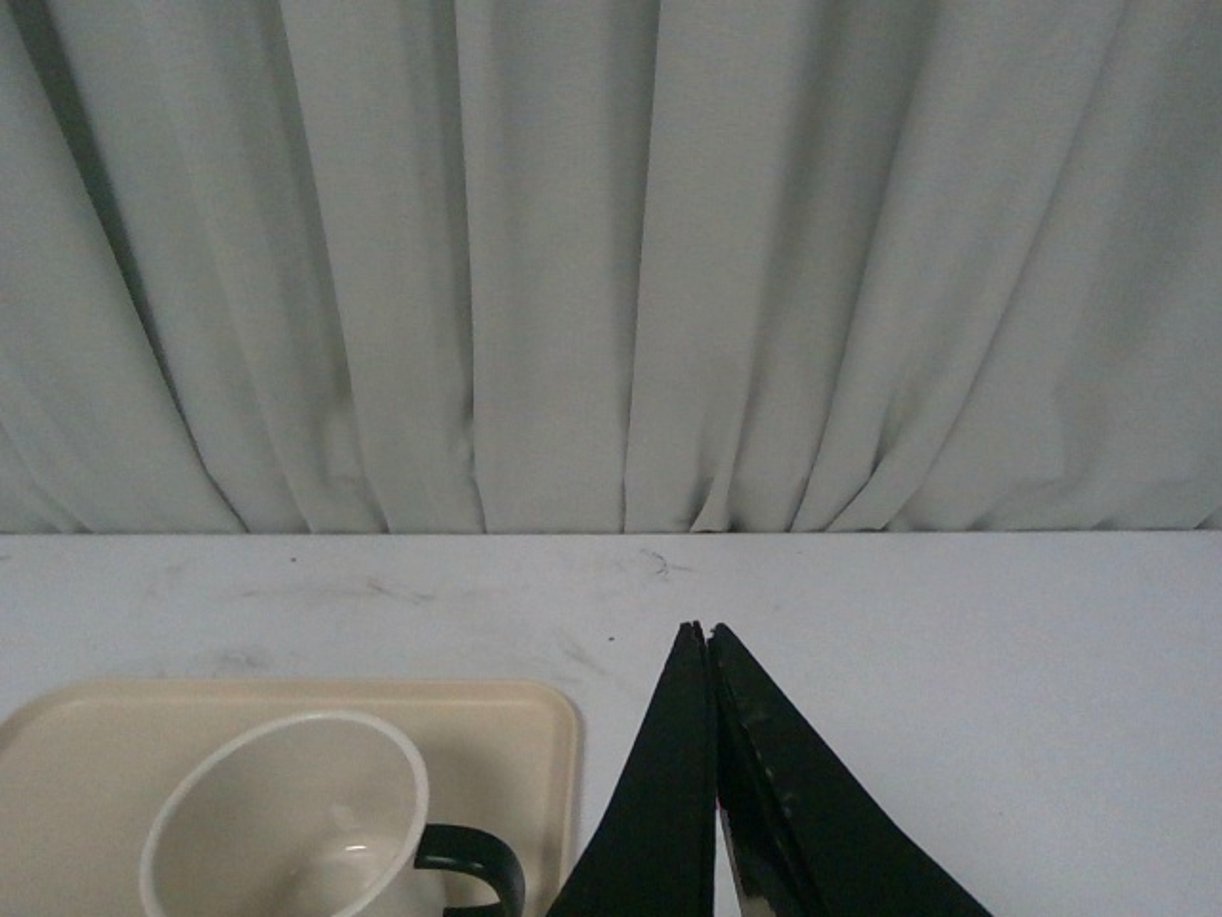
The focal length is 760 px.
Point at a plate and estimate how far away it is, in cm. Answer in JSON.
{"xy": [115, 734], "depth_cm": 40.7}
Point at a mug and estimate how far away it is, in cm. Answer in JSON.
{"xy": [287, 831], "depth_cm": 32.6}
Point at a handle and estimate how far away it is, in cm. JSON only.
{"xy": [472, 866], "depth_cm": 26.7}
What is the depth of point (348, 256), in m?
0.408
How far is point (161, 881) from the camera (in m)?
0.249
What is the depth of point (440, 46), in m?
0.353
